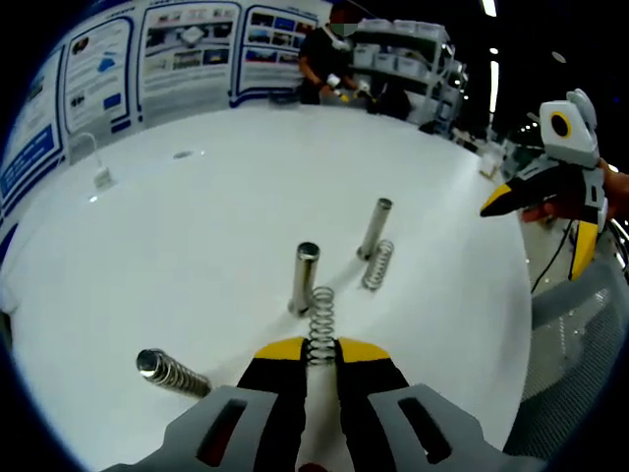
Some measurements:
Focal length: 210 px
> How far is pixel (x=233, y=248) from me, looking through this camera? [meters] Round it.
I'd estimate 0.17 meters.
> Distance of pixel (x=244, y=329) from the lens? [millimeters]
Roughly 120 millimeters.
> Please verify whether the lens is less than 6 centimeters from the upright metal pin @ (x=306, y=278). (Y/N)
N
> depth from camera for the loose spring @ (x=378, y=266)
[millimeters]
Approximately 172 millimeters.
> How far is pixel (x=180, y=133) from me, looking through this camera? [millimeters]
About 452 millimeters.
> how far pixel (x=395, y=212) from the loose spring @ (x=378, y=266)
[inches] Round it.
Around 4 inches, point to point.
